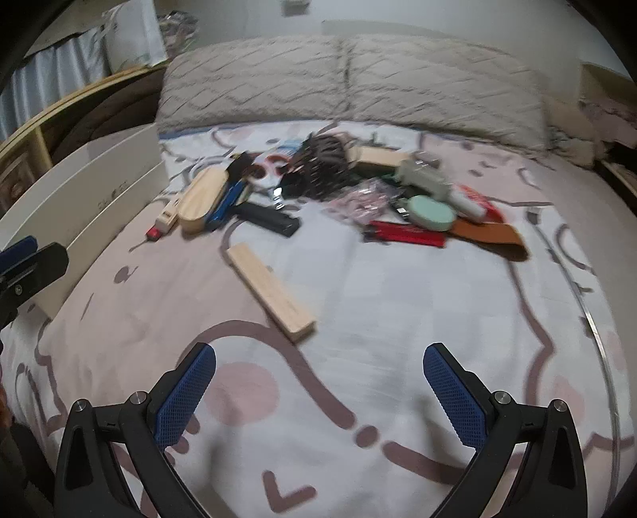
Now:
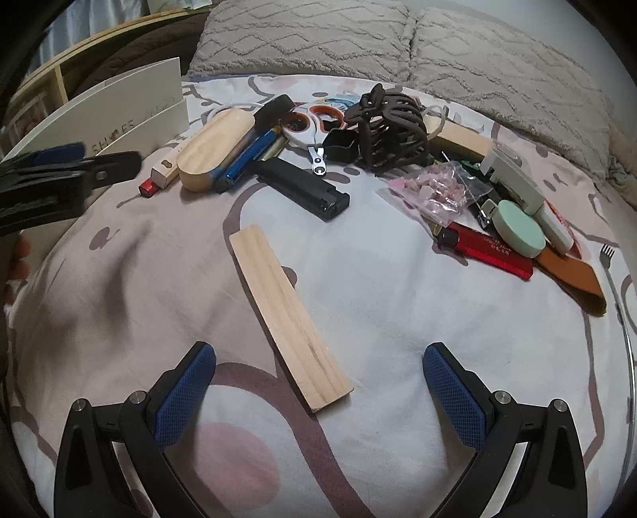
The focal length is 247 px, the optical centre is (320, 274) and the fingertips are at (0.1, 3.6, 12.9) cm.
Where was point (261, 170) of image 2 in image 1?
[238, 211]
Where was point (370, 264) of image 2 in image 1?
[318, 256]
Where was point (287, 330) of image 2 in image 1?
[271, 295]
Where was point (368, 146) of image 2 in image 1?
[311, 181]
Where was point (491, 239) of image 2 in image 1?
[407, 225]
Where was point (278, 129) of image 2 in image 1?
[245, 179]
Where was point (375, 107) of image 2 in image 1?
[311, 151]
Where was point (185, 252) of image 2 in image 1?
[195, 270]
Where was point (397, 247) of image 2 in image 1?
[335, 244]
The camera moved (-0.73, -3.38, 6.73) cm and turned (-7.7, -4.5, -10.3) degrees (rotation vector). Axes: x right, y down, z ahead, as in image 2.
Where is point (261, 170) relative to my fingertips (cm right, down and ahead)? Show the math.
In image 1: (238, 211)
Lens distortion: too large to triangulate
Estimated depth: about 17.0 cm
Right of the camera: about -4.4 cm
Down from the camera: about -7.8 cm
From the fingertips = (right, down, depth) - fingertips = (-4.4, -7.8, 17.0) - (0.1, 3.6, 12.9) = (-4.5, -11.4, 4.1) cm
Is that point where the fingertips would close? no
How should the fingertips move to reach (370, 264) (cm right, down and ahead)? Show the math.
In image 1: (318, 256)
Lens distortion: small
With the camera's turn undone = (318, 256) rotated by (7.7, 4.5, 10.3) degrees = (344, 224)
Parallax in y = 224 - 264 = -40 px
Pixels from centre = 224 - 274 = -50 px
Depth = (focal length * move down - pixels from centre * move ahead) / parallax = (247 * (-3.38) - (-50) * 6.73) / (-40) = (-834.86 - (-336.5)) / (-40) = -498.36 / (-40) = 12.5 cm
Right of the camera = (x - centre x) * depth / focal length = (370 - 320) * 12.5 / 247 = 2.5 cm
Down from the camera = (y - centre y) * depth / focal length = (264 - 274) * 12.5 / 247 = -0.5 cm
From the fingertips = (right, down, depth) - fingertips = (2.5, -0.5, 12.5) - (0.1, 3.6, 12.9) = (2.4, -4.1, -0.4) cm
Is that point where the fingertips would close? no
